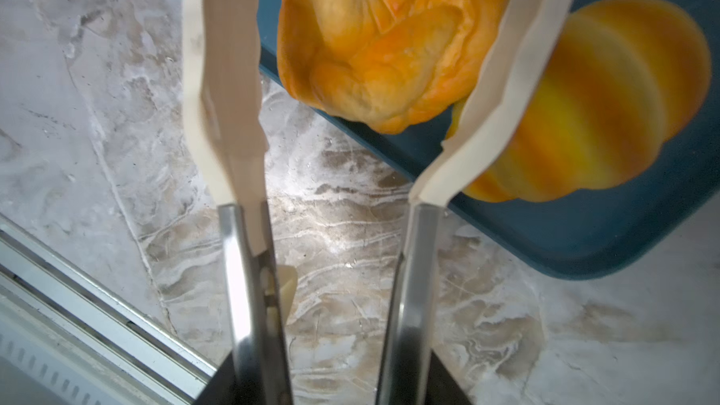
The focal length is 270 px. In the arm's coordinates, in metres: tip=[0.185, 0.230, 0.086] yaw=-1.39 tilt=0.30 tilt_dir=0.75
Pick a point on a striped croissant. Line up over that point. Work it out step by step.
Striped croissant: pixel (597, 102)
Spot straight below the gripper: (353, 244)
Gap right in the image ≈ 0.080 m
Gap up in the image ≈ 0.076 m
Image right, in the arm's axes = (cos(yaw), sin(yaw)) = (cos(-1.39), sin(-1.39)) = (0.180, -0.984)
Image up, in the arm's axes = (-sin(yaw), cos(yaw)) = (0.984, 0.180)
Move = gap right × image right + gap up × image up = 0.080 × (0.180, -0.984) + 0.076 × (0.984, 0.180) = (0.089, -0.065) m
New position = tip + move = (0.185, 0.230) + (0.089, -0.065) = (0.274, 0.165) m
Length of the move = √(0.089² + (-0.065)²) = 0.110 m
Already lined up (within 0.02 m)? 0.110 ≥ 0.02, so no
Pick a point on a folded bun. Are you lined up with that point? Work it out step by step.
Folded bun: pixel (389, 36)
Spot straight below the gripper: (353, 244)
Gap right in the image ≈ 0.015 m
Gap up in the image ≈ 0.096 m
Image right, in the arm's axes = (cos(yaw), sin(yaw)) = (cos(-1.39), sin(-1.39)) = (0.180, -0.984)
Image up, in the arm's axes = (-sin(yaw), cos(yaw)) = (0.984, 0.180)
Move = gap right × image right + gap up × image up = 0.015 × (0.180, -0.984) + 0.096 × (0.984, 0.180) = (0.097, 0.003) m
New position = tip + move = (0.185, 0.230) + (0.097, 0.003) = (0.282, 0.233) m
Length of the move = √(0.097² + 0.003²) = 0.097 m
Lined up (within 0.02 m)? 0.097 ≥ 0.02, so no
